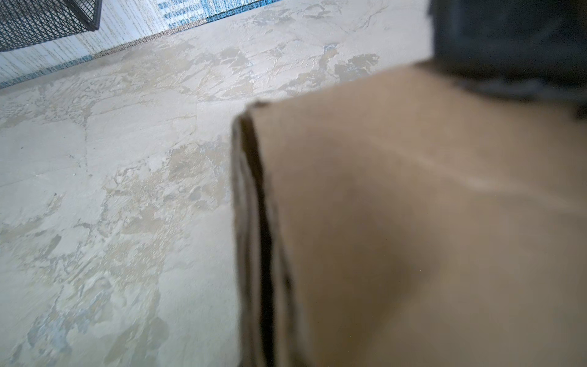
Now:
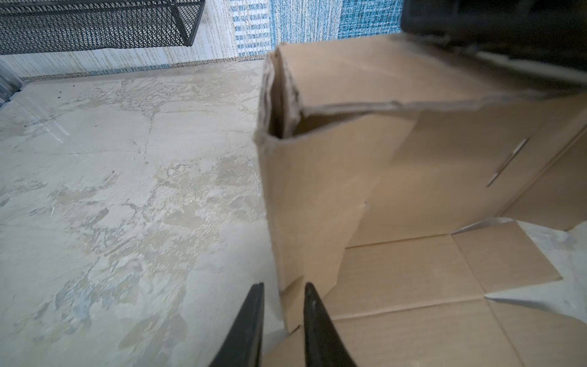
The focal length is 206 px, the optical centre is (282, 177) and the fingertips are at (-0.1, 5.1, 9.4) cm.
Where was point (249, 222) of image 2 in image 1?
[211, 211]
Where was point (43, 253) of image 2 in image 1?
[1, 298]
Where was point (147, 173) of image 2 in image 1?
[94, 186]
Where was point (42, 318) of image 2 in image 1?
[19, 360]
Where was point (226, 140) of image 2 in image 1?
[172, 130]
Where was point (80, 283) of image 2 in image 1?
[50, 316]
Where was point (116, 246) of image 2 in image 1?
[78, 270]
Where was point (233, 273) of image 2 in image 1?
[203, 265]
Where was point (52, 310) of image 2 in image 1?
[27, 349]
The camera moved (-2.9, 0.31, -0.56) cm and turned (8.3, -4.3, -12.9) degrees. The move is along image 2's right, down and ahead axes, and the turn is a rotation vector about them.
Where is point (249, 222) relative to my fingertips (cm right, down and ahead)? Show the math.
Match in image 1: (211, 211)
Lens distortion: small
With the camera's turn undone = (211, 211) rotated by (-8.3, 4.3, 12.9) degrees = (217, 226)
Parallax in x = 217 - 249 = -32 px
Pixels from centre = 217 - 282 = -65 px
Depth = (focal length * move right - pixels from centre * move ahead) / parallax = (206 * (-2.9) - (-65) * (-0.56)) / (-32) = (-597.4 - 36.4) / (-32) = -633.8 / (-32) = 19.8 cm
Right of the camera: about -3.1 cm
Down from the camera: about 4.1 cm
From the fingertips = (right, down, depth) - fingertips = (-3.1, 4.1, 19.8) - (-0.1, 5.1, 9.4) = (-3.0, -1.0, 10.4) cm
Is that point where the fingertips would close? no
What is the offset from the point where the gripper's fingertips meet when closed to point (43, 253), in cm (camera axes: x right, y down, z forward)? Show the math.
Match in image 1: (1, 298)
Lens distortion: small
With the camera's turn undone = (1, 298) rotated by (-8.3, 4.3, 12.9) degrees = (2, 261)
Parallax in x = 2 - 43 = -41 px
Pixels from centre = 2 - 282 = -280 px
Depth = (focal length * move right - pixels from centre * move ahead) / parallax = (206 * (-2.9) - (-280) * (-0.56)) / (-41) = (-597.4 - 156.8) / (-41) = -754.2 / (-41) = 18.4 cm
Right of the camera: about -21.4 cm
Down from the camera: about 6.5 cm
From the fingertips = (right, down, depth) - fingertips = (-21.4, 6.5, 18.4) - (-0.1, 5.1, 9.4) = (-21.3, 1.4, 9.0) cm
Is that point where the fingertips would close? no
